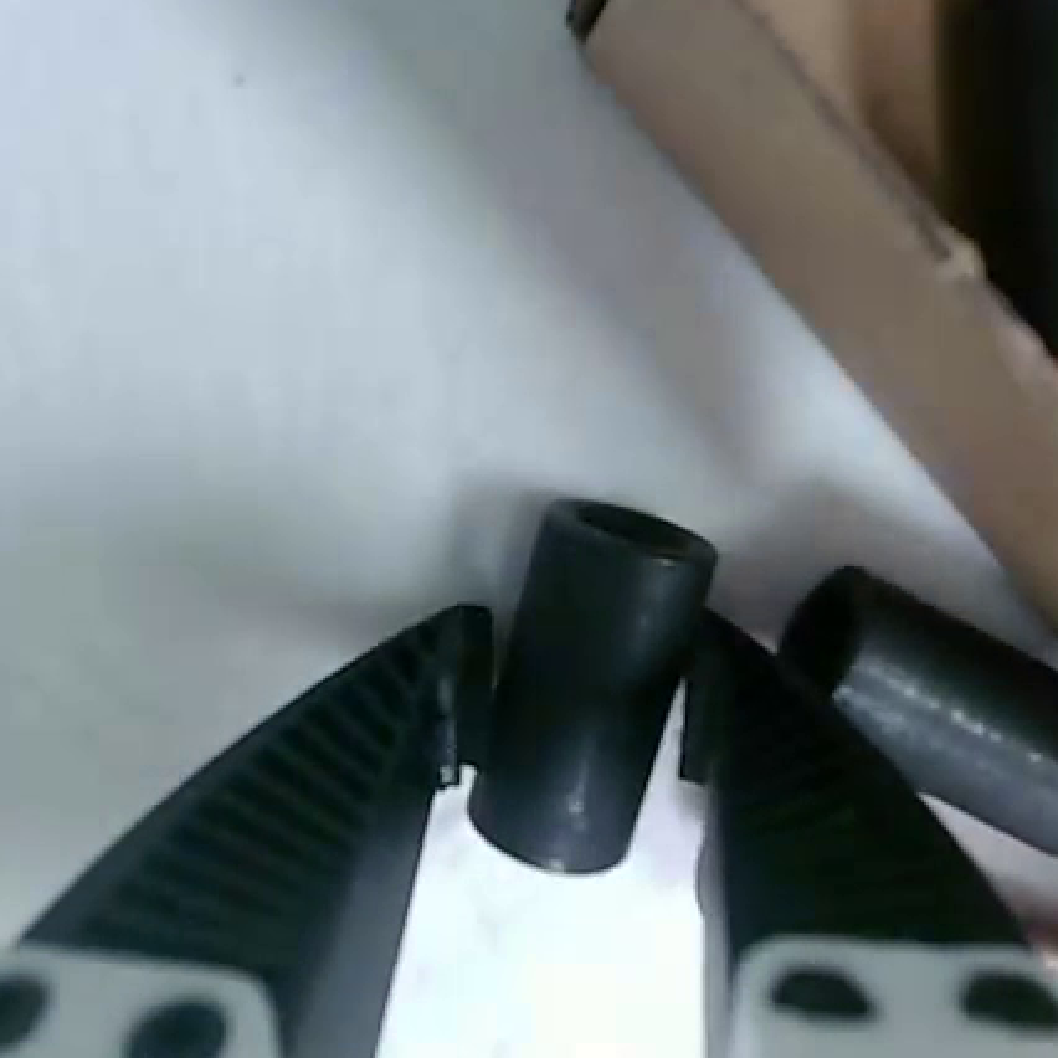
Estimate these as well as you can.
Q1. I need the length of the black sleeve.
(A) 25 millimetres
(B) 15 millimetres
(C) 44 millimetres
A1. (C) 44 millimetres

Q2. How far back from the lens is the cardboard box?
(A) 56 millimetres
(B) 105 millimetres
A2. (B) 105 millimetres

Q3. In the real world, how wide is the black sleeve?
A3. 19 millimetres.

